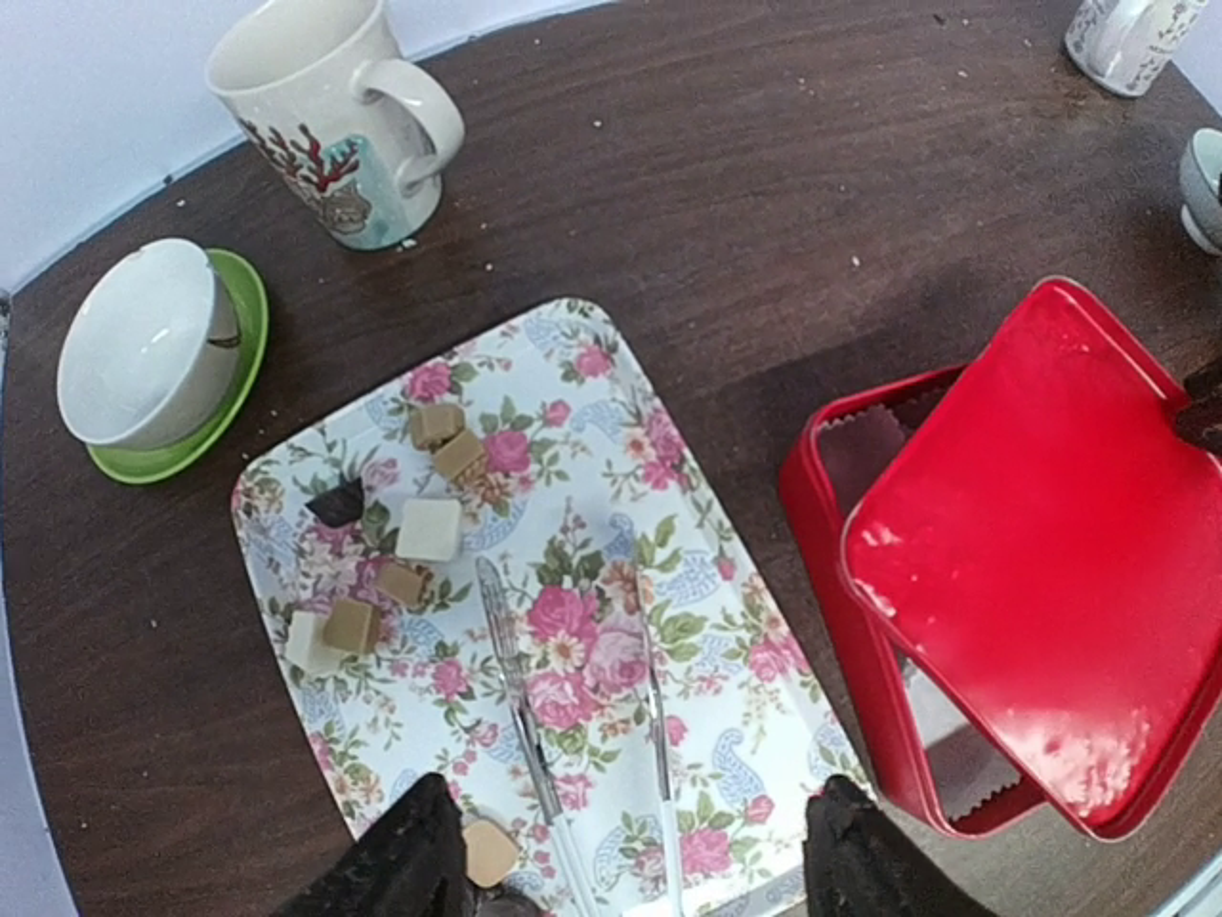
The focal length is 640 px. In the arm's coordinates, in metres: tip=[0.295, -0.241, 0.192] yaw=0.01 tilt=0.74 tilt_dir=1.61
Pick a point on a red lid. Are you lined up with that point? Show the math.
Red lid: at (1033, 549)
Spot straight below the gripper: (645, 731)
Error right in the image ≈ 0.151 m
Error up in the image ≈ 0.062 m
Image right, in the arm's axes = (cos(yaw), sin(yaw)) = (cos(0.01), sin(0.01)) = (1.000, 0.010)
Image up, in the arm's axes = (-sin(yaw), cos(yaw)) = (-0.010, 1.000)
Move = error right · image right + error up · image up = 0.151 · (1.000, 0.010) + 0.062 · (-0.010, 1.000) = (0.150, 0.064) m
Target = tip + move = (0.295, -0.241) + (0.150, 0.064) = (0.445, -0.177) m
Length of the move = √(0.150² + 0.064²) = 0.163 m
Lined up (within 0.02 m)? 0.163 ≥ 0.02, so no
